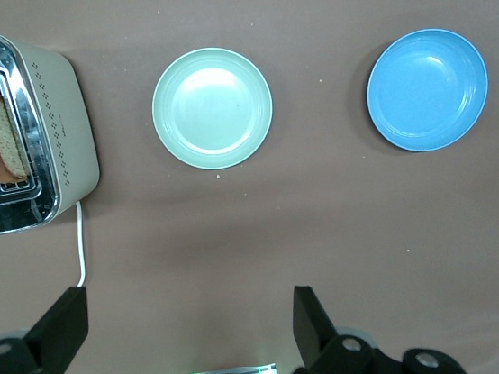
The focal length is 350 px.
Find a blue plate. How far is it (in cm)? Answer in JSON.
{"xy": [428, 81], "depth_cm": 58.2}
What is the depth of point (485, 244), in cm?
64.0
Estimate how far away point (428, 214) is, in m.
0.630
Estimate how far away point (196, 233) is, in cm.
64.0
